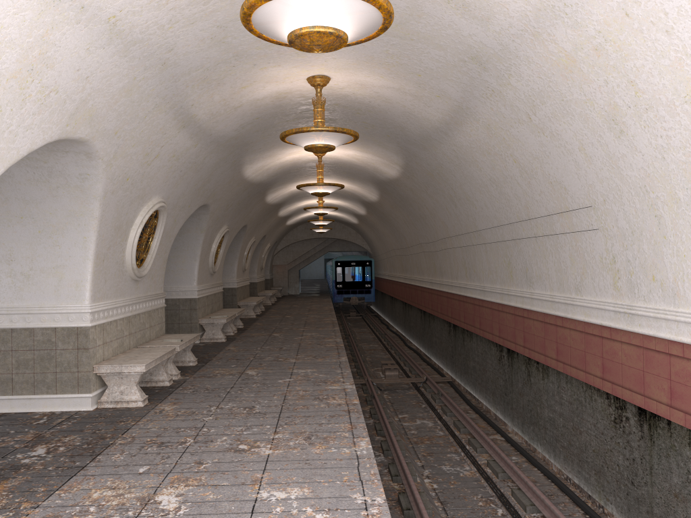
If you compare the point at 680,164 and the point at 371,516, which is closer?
the point at 371,516

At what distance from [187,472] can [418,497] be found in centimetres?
260

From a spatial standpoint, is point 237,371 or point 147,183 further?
point 237,371

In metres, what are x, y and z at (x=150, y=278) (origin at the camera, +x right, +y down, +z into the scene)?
(-3.07, 0.31, 9.44)

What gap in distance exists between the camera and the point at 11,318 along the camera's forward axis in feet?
22.8

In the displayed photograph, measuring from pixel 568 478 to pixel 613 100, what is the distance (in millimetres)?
4631

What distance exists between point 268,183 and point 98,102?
30.8ft

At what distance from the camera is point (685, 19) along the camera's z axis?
3.54 m

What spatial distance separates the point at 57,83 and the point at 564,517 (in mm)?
5836

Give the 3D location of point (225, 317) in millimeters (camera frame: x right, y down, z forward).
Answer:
(-2702, 1310, 13426)

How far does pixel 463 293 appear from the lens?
1207 centimetres

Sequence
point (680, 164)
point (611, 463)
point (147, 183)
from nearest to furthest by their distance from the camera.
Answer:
point (680, 164) < point (611, 463) < point (147, 183)

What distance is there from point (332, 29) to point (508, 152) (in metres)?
3.97

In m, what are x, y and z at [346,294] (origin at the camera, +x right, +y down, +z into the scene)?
(0.05, 1.81, 30.62)

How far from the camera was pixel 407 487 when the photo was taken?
268 inches

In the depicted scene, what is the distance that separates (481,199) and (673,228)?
4.60 m

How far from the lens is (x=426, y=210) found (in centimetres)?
1337

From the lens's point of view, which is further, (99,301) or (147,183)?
(147,183)

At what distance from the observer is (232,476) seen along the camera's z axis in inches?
184

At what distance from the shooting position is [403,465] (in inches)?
286

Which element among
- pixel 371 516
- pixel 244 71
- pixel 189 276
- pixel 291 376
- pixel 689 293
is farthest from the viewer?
pixel 189 276

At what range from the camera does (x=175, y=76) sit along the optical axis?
6.02 metres

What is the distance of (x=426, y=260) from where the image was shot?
1601 cm
